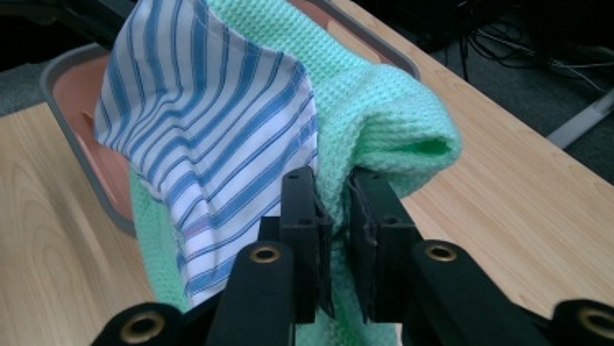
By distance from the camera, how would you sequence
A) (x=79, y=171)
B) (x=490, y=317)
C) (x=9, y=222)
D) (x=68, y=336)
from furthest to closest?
(x=79, y=171), (x=9, y=222), (x=68, y=336), (x=490, y=317)

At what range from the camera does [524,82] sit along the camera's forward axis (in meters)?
1.565

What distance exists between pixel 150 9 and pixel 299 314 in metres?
0.107

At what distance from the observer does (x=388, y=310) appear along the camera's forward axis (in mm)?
75

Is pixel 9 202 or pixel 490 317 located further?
pixel 9 202

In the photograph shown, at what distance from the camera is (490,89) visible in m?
1.522

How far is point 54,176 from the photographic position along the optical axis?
322 millimetres

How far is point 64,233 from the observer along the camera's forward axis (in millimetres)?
291

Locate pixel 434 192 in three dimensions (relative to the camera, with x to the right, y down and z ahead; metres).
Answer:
(0.124, 0.019, 0.349)

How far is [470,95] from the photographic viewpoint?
43.9 centimetres

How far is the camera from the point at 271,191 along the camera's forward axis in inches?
4.16

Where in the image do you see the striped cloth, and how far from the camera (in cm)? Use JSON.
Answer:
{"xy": [207, 123], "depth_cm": 12.8}

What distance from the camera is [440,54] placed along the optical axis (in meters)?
1.622

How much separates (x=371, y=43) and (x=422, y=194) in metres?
0.152

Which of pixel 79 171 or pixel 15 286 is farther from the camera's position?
pixel 79 171

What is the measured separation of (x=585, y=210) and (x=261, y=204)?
38.3 cm

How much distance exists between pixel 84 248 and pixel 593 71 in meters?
2.026

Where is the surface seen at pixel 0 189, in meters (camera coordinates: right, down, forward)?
(-0.272, 0.015, 0.309)
